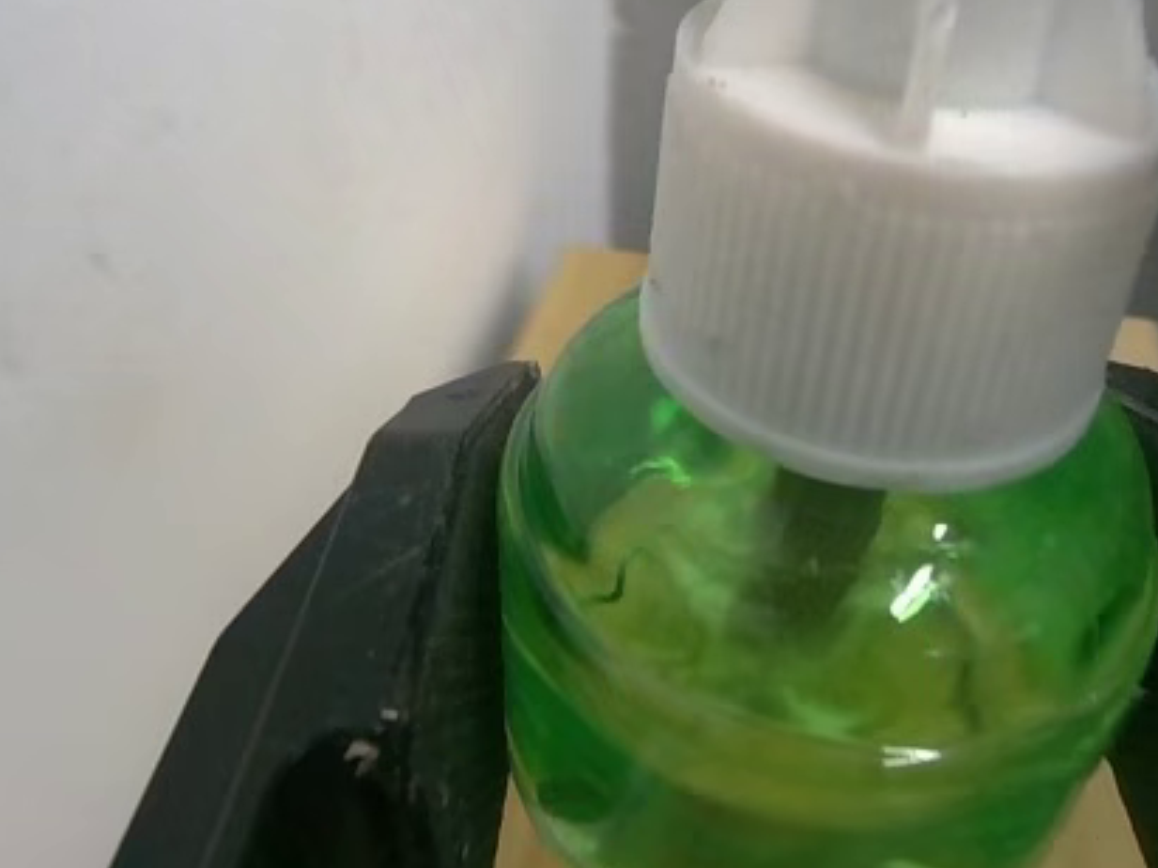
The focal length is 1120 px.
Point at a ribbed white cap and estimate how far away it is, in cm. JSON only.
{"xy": [922, 122], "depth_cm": 5.6}
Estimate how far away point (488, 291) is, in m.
0.52
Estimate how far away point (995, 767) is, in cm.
6.5
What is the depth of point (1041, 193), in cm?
5.6
